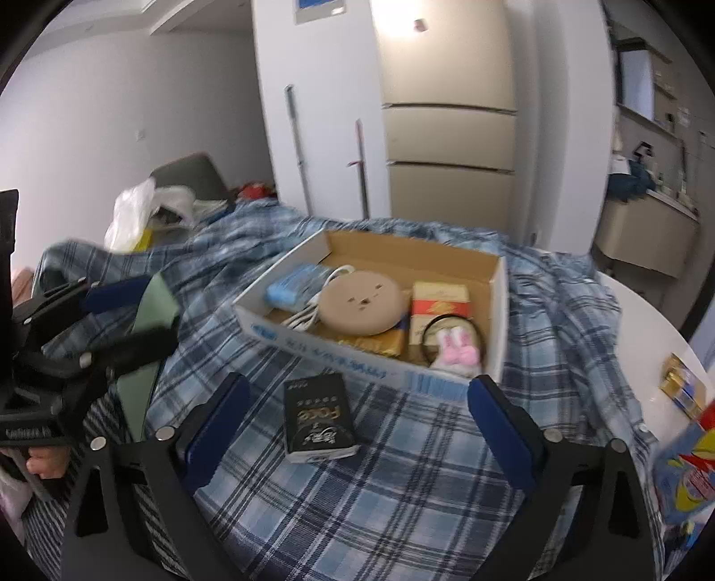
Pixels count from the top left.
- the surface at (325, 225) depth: 46.5 cm
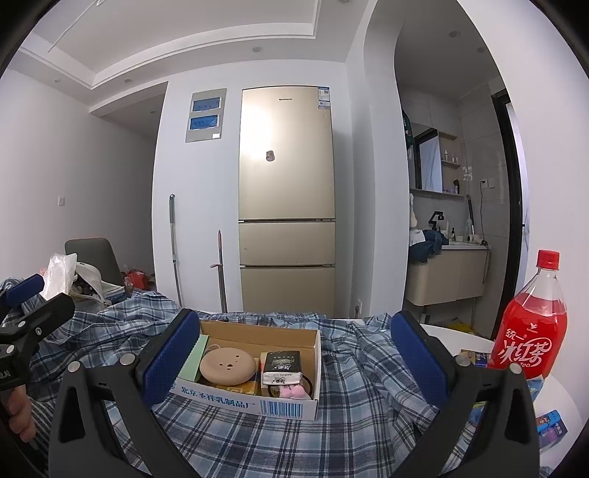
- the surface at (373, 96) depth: 118.0 cm
